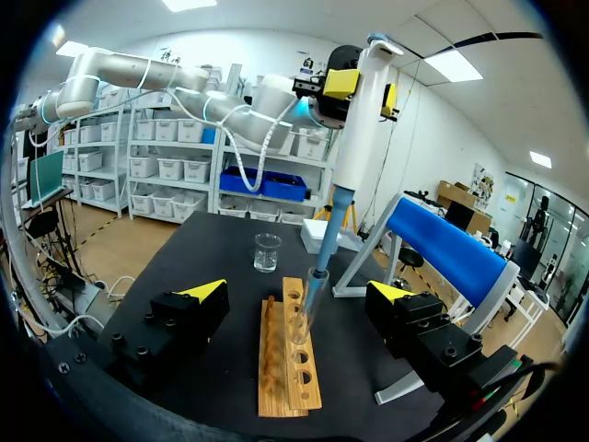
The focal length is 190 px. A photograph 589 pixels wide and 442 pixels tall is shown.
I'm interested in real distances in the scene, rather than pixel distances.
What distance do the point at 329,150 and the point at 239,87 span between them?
51.46 inches

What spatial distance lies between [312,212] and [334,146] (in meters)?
0.86

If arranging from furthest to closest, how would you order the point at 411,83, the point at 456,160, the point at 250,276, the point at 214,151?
the point at 456,160 > the point at 411,83 > the point at 214,151 > the point at 250,276

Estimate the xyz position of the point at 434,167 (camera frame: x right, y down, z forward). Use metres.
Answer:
(2.260, -0.803, 2.572)

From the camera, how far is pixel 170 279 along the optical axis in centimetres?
35.8

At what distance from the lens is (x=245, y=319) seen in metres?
0.33

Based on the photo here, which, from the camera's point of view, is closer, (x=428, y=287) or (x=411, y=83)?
(x=428, y=287)

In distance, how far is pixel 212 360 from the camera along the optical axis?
223 millimetres

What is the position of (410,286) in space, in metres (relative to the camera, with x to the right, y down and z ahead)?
(1.229, 0.778, 1.766)

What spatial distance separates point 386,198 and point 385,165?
1.618 ft

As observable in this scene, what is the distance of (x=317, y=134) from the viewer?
1637mm

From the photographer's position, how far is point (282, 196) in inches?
73.63

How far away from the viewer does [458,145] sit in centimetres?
247.0

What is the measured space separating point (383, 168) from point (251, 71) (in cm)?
214.9

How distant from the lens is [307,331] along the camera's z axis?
8.52 inches

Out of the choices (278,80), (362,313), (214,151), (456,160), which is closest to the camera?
(278,80)

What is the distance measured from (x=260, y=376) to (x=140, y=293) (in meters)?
0.30

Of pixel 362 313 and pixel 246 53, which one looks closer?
pixel 362 313

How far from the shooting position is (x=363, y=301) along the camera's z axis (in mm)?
430

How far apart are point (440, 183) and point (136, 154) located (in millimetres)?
4618

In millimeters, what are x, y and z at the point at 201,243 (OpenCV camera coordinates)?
(-291, 83, 525)

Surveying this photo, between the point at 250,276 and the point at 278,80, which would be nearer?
the point at 278,80

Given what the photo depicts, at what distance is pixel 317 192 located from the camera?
2.42m
